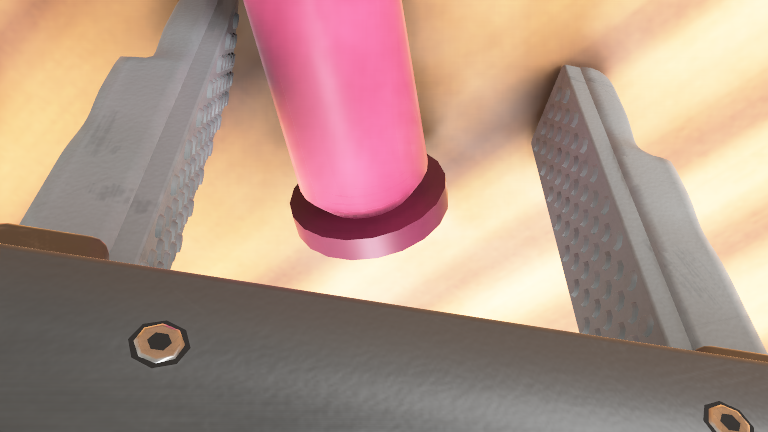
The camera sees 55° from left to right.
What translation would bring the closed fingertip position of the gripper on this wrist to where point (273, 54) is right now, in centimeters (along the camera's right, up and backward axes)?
(-2.0, -0.2, 3.0)

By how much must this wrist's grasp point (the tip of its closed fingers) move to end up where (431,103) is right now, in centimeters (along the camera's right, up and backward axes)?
(0.8, -0.5, -0.5)

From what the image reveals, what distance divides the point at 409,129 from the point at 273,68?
0.087 feet

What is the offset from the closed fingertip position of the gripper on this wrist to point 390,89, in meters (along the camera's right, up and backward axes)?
(-0.001, -0.007, 0.025)

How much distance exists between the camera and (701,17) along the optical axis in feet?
0.465

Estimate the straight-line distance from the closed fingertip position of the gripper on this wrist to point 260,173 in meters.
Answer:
0.039

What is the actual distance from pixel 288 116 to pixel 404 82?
0.83 inches

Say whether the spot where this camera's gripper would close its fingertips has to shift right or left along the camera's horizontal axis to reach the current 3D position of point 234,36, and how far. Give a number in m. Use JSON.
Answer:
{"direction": "left", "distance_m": 0.030}

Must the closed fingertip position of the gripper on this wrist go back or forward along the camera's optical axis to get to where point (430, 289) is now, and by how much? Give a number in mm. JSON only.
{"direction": "forward", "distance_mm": 40}

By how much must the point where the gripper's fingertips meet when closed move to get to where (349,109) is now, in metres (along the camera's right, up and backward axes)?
(-0.008, -0.011, 0.027)

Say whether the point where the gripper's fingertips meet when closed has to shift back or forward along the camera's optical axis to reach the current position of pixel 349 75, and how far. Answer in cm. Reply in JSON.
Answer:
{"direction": "back", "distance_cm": 3.0}

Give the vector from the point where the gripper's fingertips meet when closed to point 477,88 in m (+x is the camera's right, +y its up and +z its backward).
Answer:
(0.017, -0.003, -0.002)

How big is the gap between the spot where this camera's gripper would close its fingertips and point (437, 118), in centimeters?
1.4

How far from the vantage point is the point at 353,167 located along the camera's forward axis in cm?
13.0

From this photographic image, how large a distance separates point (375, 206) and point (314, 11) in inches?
1.53

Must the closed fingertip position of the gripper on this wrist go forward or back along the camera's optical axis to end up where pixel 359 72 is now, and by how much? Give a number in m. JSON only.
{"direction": "back", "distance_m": 0.030}

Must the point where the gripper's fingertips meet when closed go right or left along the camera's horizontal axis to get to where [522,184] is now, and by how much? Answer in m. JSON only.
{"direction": "right", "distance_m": 0.029}

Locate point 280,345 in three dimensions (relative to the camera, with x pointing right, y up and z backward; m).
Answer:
(-0.009, -0.011, -0.062)

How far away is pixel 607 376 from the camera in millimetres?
68

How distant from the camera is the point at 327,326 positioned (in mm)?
65
